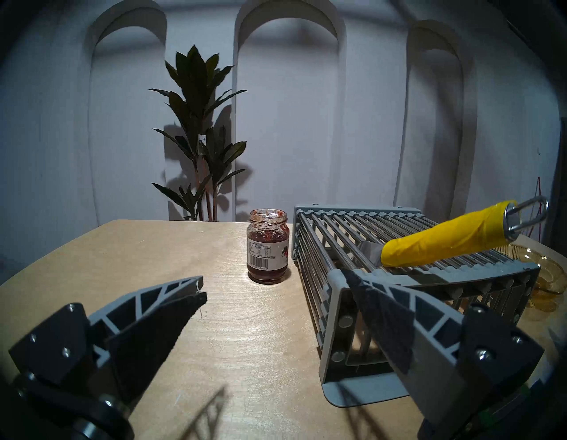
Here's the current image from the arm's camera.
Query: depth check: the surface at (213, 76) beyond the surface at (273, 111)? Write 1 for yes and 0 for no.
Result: 0
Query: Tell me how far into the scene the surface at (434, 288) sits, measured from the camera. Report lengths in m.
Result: 0.13 metres
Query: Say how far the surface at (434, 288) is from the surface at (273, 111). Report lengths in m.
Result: 1.77 metres
